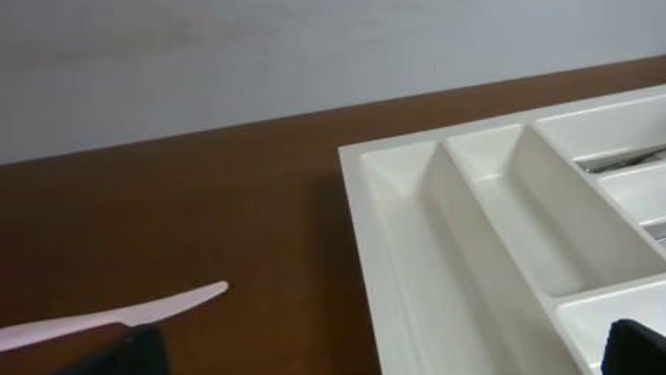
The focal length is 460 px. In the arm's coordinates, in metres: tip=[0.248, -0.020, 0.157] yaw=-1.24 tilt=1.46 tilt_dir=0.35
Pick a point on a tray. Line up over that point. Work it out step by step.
Tray: pixel (512, 258)
Where the gripper would land: below the image
Error right in the image ≈ 0.060 m
Error up in the image ≈ 0.148 m
Image right, in the arm's axes = (cos(yaw), sin(yaw)) = (cos(-1.24), sin(-1.24)) = (0.325, -0.946)
Image up, in the arm's axes = (-sin(yaw), cos(yaw)) = (0.946, 0.325)
Move = error right * image right + error up * image up = 0.060 * (0.325, -0.946) + 0.148 * (0.946, 0.325) = (0.160, -0.009) m
New position = tip + move = (0.248, -0.020) + (0.160, -0.009) = (0.408, -0.029) m
Length of the move = sqrt(0.160^2 + (-0.009)^2) = 0.160 m
Already lined up (within 0.02 m)? 0.160 >= 0.02, so no
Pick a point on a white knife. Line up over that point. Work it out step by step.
White knife: pixel (14, 337)
Where the gripper would land: below the image
Error right in the image ≈ -0.297 m
Error up in the image ≈ 0.160 m
Image right, in the arm's axes = (cos(yaw), sin(yaw)) = (cos(-1.24), sin(-1.24)) = (0.325, -0.946)
Image up, in the arm's axes = (-sin(yaw), cos(yaw)) = (0.946, 0.325)
Move = error right * image right + error up * image up = -0.297 * (0.325, -0.946) + 0.160 * (0.946, 0.325) = (0.055, 0.333) m
New position = tip + move = (0.248, -0.020) + (0.055, 0.333) = (0.303, 0.313) m
Length of the move = sqrt(0.055^2 + 0.333^2) = 0.338 m
Already lined up (within 0.02 m)? 0.338 >= 0.02, so no
